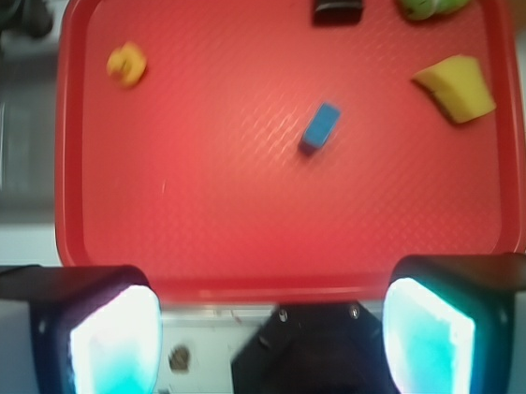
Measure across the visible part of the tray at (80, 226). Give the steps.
Actual size ≈ 41.9 cm
Opposite edges: (56, 136), (522, 119)
Size in the image = √((522 - 56)² + (136 - 119)²) = 466 px
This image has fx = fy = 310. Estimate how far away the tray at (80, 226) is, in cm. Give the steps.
Depth = focal length · actual size / size in the image = 310 · 41.9 / 466 = 27.9 cm
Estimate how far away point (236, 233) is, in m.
0.271
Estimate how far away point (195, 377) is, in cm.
28.0
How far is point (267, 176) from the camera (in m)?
0.273
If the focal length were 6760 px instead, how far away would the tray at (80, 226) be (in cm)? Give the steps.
Depth = focal length · actual size / size in the image = 6760 · 41.9 / 466 = 607.8 cm
